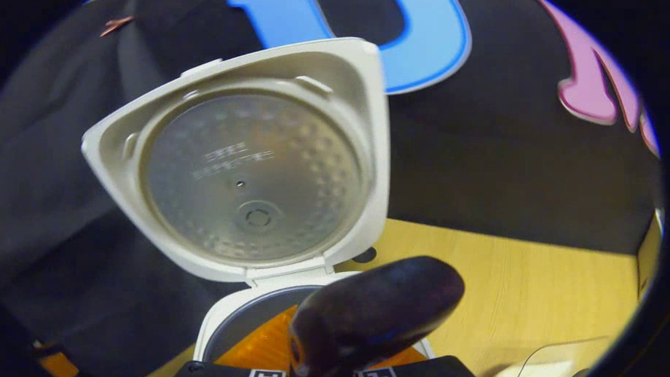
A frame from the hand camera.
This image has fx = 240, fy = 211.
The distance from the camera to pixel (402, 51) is 22.9 cm.
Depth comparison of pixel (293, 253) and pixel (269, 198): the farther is pixel (293, 253).
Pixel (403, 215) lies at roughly 50.1 cm from the camera.
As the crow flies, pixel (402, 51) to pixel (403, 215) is 37.7 cm.
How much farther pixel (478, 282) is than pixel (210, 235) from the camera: 15.3 cm.
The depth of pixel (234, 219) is 18.2 cm.
